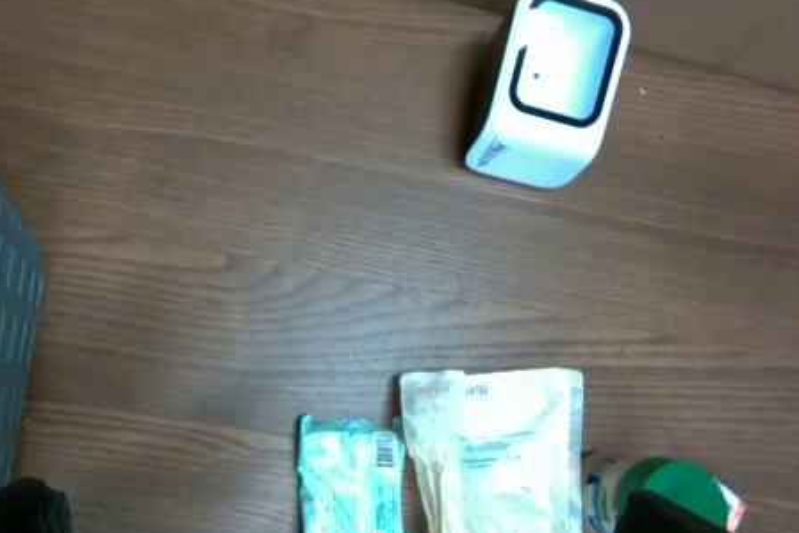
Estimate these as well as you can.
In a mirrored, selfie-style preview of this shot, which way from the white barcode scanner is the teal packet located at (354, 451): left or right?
right

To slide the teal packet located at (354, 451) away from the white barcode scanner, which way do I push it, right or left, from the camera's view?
left

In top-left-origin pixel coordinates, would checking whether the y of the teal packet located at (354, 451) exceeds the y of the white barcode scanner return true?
yes

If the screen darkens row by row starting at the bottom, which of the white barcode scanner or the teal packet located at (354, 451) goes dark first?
the teal packet

